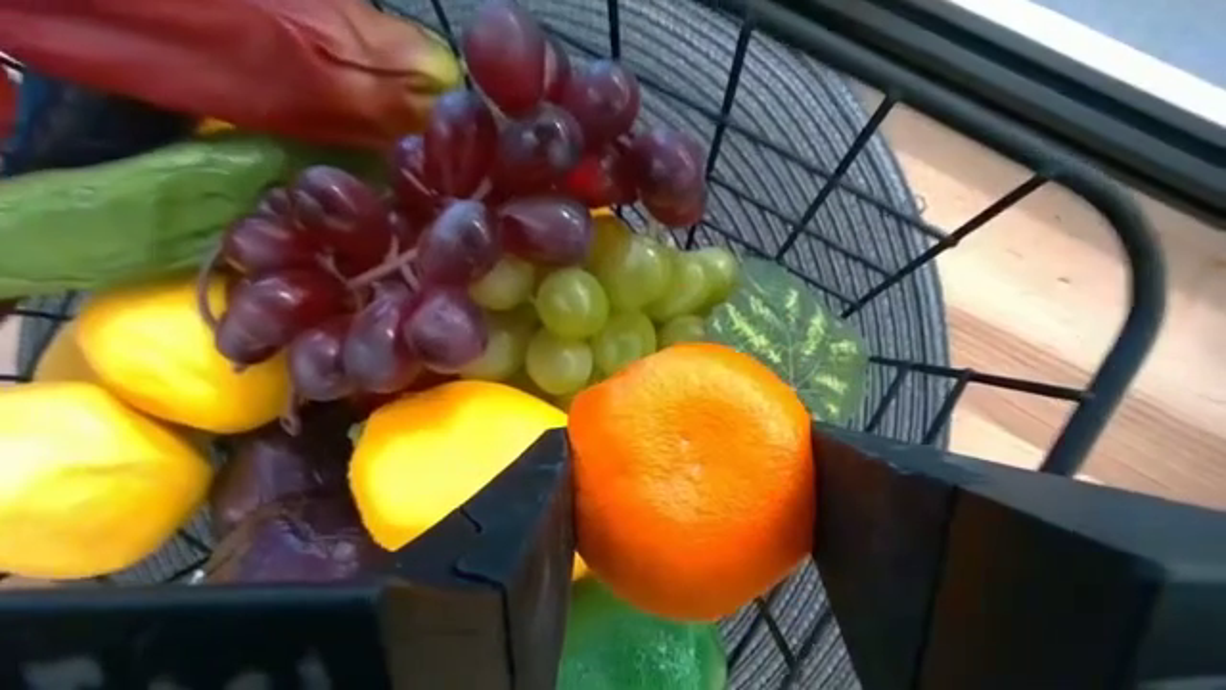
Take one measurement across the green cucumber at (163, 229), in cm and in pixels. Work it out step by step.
Physical size ≈ 3.0 cm
Edge pixels: (148, 154), (172, 271)
Apparent size = √((172 - 148)² + (271 - 154)²) = 119 px
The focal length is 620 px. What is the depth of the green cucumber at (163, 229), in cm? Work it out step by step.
Distance from the camera = focal length · physical size / apparent size = 620 · 3.0 / 119 = 15.6 cm
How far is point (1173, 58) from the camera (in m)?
0.216
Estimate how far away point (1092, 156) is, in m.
0.221
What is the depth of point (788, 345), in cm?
17.6
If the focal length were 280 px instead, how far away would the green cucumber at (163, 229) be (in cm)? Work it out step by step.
Distance from the camera = focal length · physical size / apparent size = 280 · 3.0 / 119 = 7.1 cm
